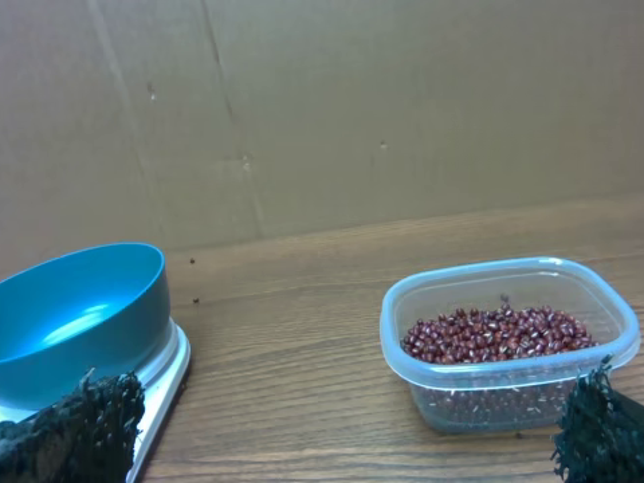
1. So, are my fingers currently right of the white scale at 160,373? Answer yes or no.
Yes.
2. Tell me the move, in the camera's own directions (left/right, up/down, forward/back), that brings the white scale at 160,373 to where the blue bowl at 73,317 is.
Left by 110 millimetres, then up by 36 millimetres, then forward by 56 millimetres.
